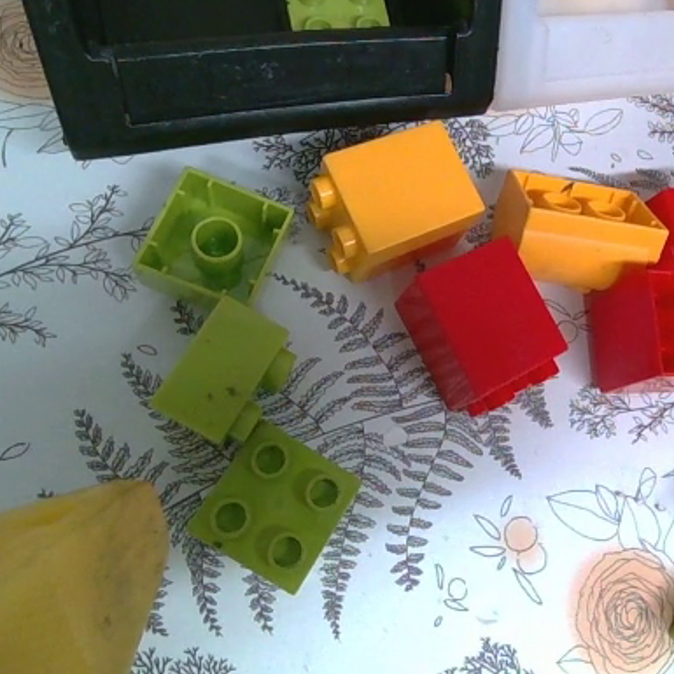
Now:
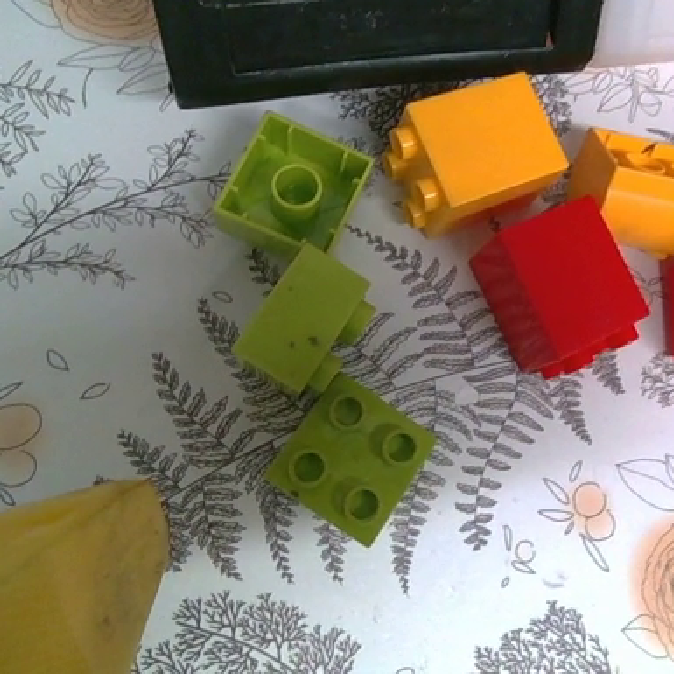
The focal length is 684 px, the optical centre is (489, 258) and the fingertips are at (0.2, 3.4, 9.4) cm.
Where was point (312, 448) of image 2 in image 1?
[234, 498]
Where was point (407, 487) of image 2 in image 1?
[333, 531]
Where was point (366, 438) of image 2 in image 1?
[289, 485]
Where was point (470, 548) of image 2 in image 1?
[401, 589]
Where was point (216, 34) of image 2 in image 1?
[107, 88]
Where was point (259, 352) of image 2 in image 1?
[177, 405]
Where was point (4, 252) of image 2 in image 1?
out of view
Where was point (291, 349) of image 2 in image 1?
[209, 400]
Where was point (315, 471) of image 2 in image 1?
[238, 521]
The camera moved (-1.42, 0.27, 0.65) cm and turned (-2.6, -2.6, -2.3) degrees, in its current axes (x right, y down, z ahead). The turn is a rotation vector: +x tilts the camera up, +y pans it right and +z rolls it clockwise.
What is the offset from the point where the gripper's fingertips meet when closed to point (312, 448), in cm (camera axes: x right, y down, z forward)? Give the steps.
Match in image 1: (234, 498)
Lens distortion: small
With the camera's turn undone = (234, 498) rotated by (2.6, 2.6, 2.3) degrees = (264, 451)
Disparity in x = 264 - 312 = -48 px
Pixels from centre = 264 - 489 = -225 px
Depth = (focal length × move right - pixels from centre × move ahead) / disparity = (684 × (-1.42) - (-225) × 0.65) / (-48) = (-971.28 - (-146.25)) / (-48) = -825.03 / (-48) = 17.2 cm
Right of the camera = (x - centre x) × depth / focal length = (312 - 489) × 17.2 / 684 = -4.5 cm
Down from the camera = (y - centre y) × depth / focal length = (448 - 258) × 17.2 / 684 = 4.8 cm
From the fingertips = (right, down, depth) - fingertips = (-4.5, 4.8, 17.2) - (0.2, 3.4, 9.4) = (-4.7, 1.4, 7.8) cm
If I closed now, would that point be between the fingertips? no
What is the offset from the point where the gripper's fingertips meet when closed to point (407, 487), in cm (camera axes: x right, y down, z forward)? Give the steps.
Match in image 1: (333, 531)
Lens distortion: small
With the camera's turn undone = (333, 531) rotated by (2.6, 2.6, 2.3) degrees = (358, 488)
Disparity in x = 358 - 407 = -49 px
Pixels from centre = 358 - 489 = -131 px
Depth = (focal length × move right - pixels from centre × move ahead) / disparity = (684 × (-1.42) - (-131) × 0.65) / (-49) = (-971.28 - (-85.15)) / (-49) = -886.13 / (-49) = 18.1 cm
Right of the camera = (x - centre x) × depth / focal length = (407 - 489) × 18.1 / 684 = -2.2 cm
Down from the camera = (y - centre y) × depth / focal length = (487 - 258) × 18.1 / 684 = 6.1 cm
From the fingertips = (right, down, depth) - fingertips = (-2.2, 6.1, 18.1) - (0.2, 3.4, 9.4) = (-2.4, 2.7, 8.7) cm
If I closed now, would that point be between the fingertips? no
